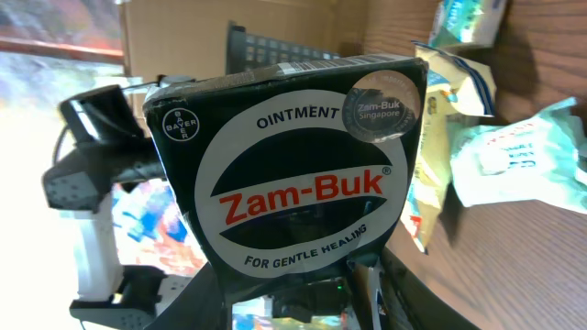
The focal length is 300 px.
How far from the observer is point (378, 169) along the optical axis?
2.79 inches

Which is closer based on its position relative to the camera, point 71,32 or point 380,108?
point 380,108

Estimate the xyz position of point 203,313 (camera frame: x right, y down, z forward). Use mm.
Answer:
(-18, 31, 60)

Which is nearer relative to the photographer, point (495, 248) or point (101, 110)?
point (495, 248)

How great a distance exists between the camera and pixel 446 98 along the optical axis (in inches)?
10.54

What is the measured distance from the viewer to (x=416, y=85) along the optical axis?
0.208 feet

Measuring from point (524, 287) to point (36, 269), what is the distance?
1.607 metres

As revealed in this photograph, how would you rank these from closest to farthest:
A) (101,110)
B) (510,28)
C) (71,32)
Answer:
1. (510,28)
2. (101,110)
3. (71,32)

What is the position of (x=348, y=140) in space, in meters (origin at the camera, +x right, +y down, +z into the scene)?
(0.013, -0.005, 0.065)

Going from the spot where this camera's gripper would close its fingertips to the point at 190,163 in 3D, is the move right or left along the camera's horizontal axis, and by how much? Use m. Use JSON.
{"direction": "left", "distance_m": 0.020}

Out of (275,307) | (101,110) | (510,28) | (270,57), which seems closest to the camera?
(510,28)

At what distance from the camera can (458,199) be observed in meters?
0.318

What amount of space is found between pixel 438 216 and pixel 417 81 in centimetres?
33.2

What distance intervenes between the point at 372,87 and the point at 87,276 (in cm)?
53.4

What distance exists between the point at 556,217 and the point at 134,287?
57.1 cm

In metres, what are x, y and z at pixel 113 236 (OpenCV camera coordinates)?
(-0.270, 0.110, 0.449)

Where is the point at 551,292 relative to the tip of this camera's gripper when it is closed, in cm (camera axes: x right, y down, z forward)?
(19.3, 6.1, 12.3)

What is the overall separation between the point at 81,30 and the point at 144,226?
77.2cm

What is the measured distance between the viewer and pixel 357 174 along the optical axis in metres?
0.070

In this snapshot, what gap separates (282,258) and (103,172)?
386 millimetres

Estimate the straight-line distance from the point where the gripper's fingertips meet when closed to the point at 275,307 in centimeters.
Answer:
49.3

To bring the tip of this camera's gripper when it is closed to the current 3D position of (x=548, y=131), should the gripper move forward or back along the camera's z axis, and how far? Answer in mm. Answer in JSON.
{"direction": "forward", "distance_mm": 98}

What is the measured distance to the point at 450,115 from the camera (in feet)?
0.909

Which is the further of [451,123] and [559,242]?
[451,123]

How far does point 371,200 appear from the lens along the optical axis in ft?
0.244

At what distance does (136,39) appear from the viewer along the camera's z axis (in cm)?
78.8

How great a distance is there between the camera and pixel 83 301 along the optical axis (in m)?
0.463
